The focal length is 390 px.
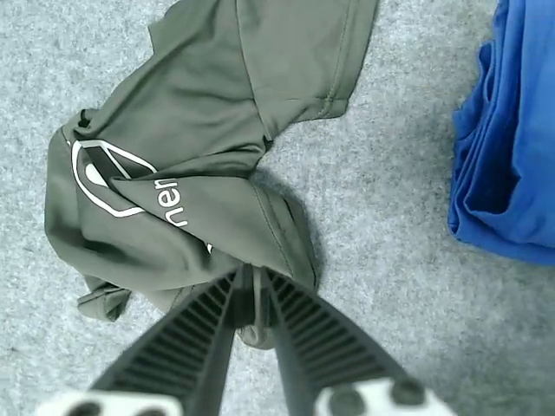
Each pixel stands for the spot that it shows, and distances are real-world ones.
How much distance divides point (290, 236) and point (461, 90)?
12.6 centimetres

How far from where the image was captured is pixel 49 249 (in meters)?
0.258

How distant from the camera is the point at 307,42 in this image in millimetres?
224

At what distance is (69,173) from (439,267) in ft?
0.753

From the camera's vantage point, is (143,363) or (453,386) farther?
(453,386)

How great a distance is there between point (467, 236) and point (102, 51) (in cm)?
23.9

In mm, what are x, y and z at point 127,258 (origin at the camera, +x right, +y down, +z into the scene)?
(-84, 32, 233)

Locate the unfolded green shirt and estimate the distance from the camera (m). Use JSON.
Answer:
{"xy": [200, 156], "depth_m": 0.235}

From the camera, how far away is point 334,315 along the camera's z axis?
103 mm

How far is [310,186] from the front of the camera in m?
0.235

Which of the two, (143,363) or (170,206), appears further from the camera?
(170,206)

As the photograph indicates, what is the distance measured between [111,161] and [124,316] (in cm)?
10.1

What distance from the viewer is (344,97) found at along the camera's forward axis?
0.735 feet

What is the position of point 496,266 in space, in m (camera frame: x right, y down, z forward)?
(0.135, 0.037, 0.237)

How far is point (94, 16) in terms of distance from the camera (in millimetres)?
239

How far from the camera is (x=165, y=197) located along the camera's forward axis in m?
0.221

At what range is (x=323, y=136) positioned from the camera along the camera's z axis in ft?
0.760
